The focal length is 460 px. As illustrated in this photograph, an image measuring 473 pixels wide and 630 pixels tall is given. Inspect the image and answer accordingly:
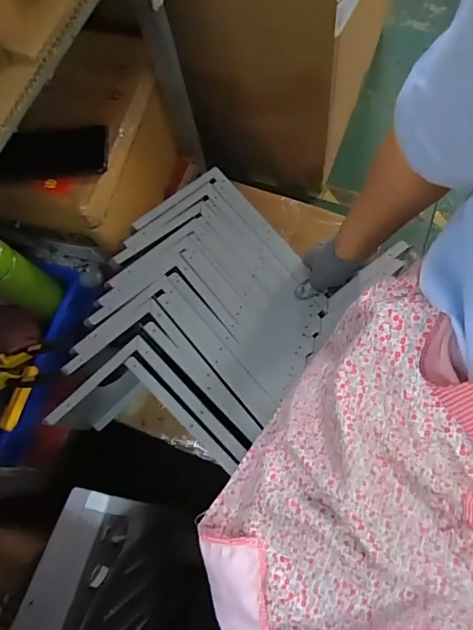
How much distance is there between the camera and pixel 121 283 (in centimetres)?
64.5

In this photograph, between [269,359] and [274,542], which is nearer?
[274,542]

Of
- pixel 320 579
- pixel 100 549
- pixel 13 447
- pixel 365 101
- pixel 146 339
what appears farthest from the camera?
pixel 365 101

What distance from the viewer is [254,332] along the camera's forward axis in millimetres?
613

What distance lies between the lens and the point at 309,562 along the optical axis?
1.277 ft

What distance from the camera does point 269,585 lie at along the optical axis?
39.4 cm

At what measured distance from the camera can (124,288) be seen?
0.643 meters

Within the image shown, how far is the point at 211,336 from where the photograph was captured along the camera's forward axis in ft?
2.017

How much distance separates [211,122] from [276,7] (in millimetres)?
269

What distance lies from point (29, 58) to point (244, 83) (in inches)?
19.90

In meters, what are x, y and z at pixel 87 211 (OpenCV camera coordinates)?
(-0.186, -0.131, 0.581)

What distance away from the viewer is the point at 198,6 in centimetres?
63.9

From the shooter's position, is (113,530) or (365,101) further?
(365,101)

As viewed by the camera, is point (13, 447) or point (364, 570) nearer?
point (364, 570)

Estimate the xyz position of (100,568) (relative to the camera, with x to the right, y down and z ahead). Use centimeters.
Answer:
(-15.0, 28.1, 53.4)

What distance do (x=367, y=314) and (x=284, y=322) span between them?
249mm

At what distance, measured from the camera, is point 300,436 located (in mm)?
403

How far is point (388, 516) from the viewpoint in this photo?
13.62 inches

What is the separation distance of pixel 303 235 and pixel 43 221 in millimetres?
431

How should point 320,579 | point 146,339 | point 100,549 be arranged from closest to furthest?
point 320,579 → point 100,549 → point 146,339

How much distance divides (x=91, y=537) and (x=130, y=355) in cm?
21.2

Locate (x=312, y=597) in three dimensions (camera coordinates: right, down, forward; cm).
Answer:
(6.4, 23.3, 38.5)

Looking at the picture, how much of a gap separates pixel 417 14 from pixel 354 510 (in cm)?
142.5
